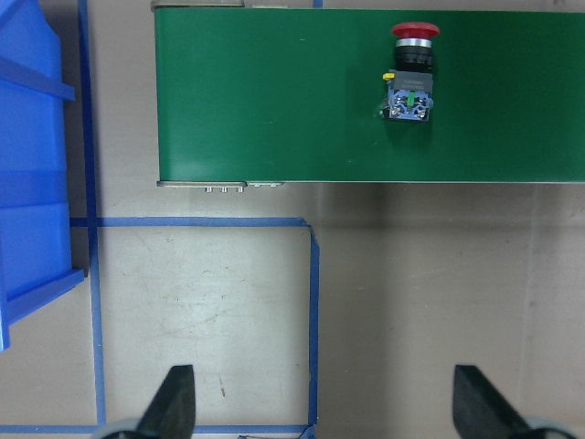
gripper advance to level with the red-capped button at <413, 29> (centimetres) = 23
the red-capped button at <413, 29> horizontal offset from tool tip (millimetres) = right by 88
